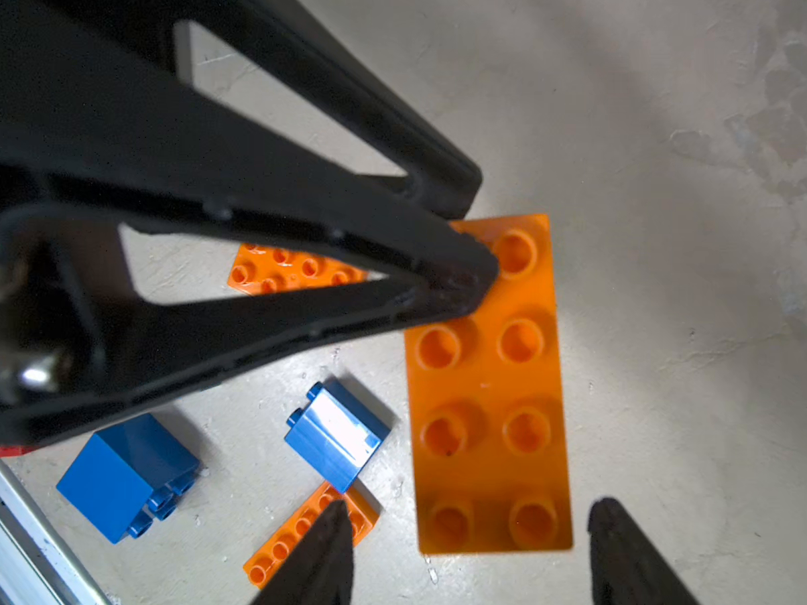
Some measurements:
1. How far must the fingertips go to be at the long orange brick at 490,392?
2.7 centimeters
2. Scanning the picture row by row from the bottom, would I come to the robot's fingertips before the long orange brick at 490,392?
yes
